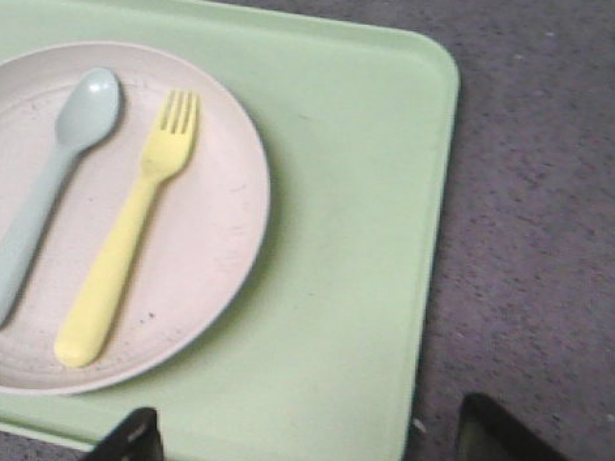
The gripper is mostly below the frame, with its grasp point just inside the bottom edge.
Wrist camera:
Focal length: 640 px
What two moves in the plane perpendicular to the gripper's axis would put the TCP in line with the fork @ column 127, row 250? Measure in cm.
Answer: left: 9.6 cm, down: 3.3 cm
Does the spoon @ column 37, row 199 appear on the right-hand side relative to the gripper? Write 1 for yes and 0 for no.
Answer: 0
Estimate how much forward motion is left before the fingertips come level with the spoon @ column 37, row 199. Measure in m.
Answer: about 0.233 m
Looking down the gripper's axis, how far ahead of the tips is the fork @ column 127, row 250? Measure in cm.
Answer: about 21.3 cm
